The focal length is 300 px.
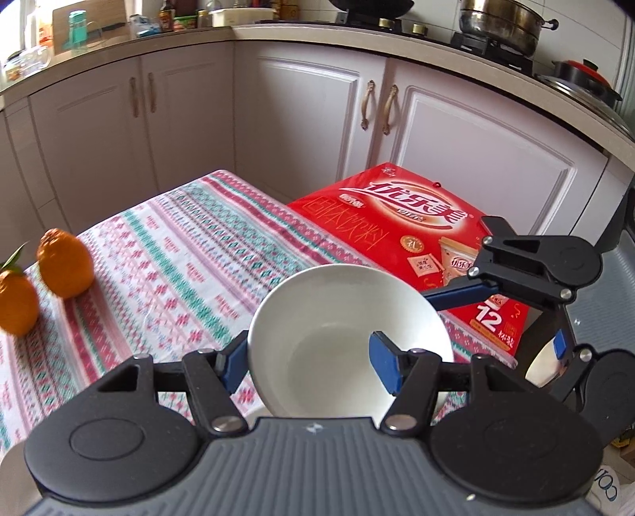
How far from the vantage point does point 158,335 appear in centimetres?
28.4

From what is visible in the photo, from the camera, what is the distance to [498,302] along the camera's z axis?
1.284 ft

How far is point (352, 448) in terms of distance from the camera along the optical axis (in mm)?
48

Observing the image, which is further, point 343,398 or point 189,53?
point 189,53

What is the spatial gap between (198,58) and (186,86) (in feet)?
0.378

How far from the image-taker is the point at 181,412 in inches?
9.08

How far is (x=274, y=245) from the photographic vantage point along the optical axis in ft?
1.324

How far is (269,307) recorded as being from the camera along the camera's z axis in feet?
0.505

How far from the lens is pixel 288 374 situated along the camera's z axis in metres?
0.159

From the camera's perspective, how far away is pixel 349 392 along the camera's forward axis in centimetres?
16.0

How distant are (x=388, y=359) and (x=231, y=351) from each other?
66mm

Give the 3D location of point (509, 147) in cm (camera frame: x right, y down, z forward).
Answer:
(45.0, -27.7, 53.4)

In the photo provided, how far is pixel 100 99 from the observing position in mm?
619

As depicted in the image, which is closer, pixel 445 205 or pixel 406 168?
pixel 445 205

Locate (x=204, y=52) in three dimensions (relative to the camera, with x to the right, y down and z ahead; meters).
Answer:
(-0.392, -0.760, 0.793)

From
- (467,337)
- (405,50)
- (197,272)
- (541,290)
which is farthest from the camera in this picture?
(405,50)

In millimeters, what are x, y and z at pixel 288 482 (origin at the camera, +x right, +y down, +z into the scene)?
(-4, 36, 40)

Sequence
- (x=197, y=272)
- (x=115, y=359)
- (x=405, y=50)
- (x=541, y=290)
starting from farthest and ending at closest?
(x=405, y=50) > (x=197, y=272) > (x=115, y=359) > (x=541, y=290)

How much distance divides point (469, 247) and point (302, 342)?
41.8 centimetres

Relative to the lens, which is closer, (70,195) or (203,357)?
(203,357)

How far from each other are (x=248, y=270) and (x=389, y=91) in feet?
2.006

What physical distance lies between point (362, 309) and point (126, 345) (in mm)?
256

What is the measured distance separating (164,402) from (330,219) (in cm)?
35.9
